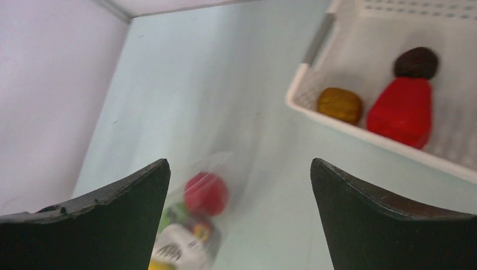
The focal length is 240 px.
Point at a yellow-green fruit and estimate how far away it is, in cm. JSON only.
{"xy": [338, 103], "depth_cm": 33.7}
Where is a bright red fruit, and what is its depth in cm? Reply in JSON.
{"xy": [400, 115], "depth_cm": 28.0}
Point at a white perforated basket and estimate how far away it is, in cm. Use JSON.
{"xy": [372, 29], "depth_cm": 38.2}
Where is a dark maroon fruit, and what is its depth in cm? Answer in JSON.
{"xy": [416, 64], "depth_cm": 30.1}
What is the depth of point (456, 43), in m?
0.323
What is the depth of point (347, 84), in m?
0.382
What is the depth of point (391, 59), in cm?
35.8
